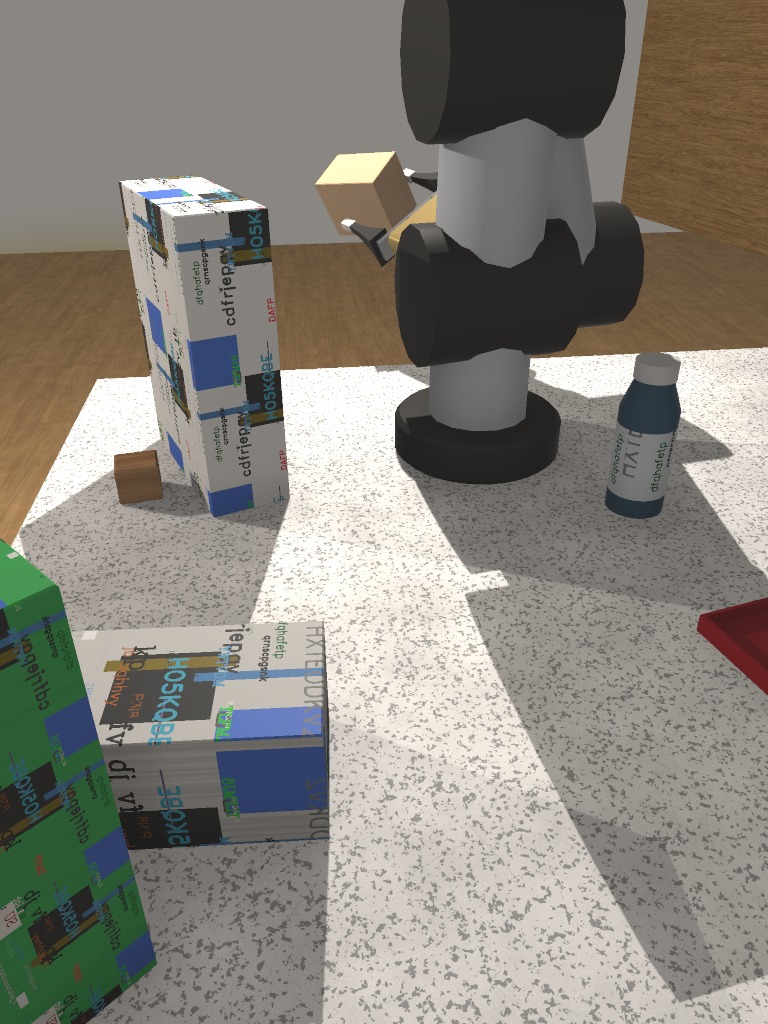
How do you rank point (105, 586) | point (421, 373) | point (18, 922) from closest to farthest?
point (18, 922)
point (105, 586)
point (421, 373)

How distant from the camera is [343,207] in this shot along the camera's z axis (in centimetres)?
90.8

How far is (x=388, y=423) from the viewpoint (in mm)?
748

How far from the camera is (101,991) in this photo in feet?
0.97

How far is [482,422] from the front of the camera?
64.7cm

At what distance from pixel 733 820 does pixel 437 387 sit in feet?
1.28

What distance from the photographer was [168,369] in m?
0.62

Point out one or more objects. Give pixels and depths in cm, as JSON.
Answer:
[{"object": "block", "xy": [138, 476], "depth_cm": 61.4}]

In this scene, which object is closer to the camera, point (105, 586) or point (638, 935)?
point (638, 935)

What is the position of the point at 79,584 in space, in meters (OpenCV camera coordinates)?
(-0.200, 0.048, 0.533)

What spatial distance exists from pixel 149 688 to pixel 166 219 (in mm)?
307

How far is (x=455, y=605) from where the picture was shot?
1.676ft

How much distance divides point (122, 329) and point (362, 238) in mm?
2720

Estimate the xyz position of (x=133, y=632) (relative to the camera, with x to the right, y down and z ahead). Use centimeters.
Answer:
(-12.0, 5.8, 38.7)

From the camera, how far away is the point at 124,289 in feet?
12.63

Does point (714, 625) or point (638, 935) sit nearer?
point (638, 935)

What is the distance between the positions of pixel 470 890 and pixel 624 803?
0.289 feet

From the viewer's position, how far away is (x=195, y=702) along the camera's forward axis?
0.35 m
